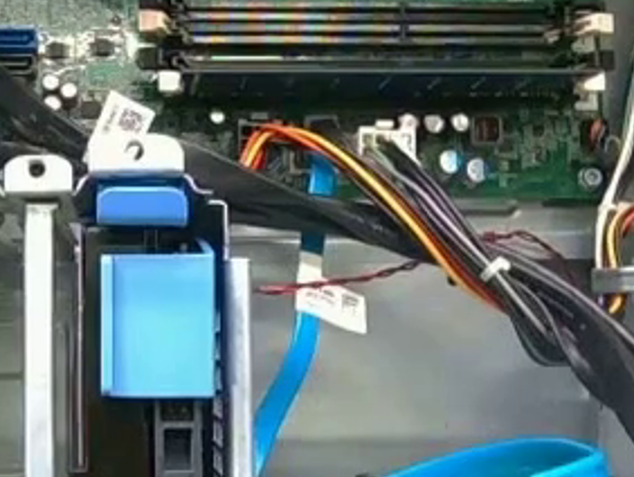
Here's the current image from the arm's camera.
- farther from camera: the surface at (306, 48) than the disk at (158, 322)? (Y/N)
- Y
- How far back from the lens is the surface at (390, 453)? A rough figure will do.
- ~33 cm
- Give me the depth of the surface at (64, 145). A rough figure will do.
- ~24 cm
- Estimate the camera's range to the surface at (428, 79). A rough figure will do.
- ~30 cm
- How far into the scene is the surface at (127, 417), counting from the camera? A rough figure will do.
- ~16 cm
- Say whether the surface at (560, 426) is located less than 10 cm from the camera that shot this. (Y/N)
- N
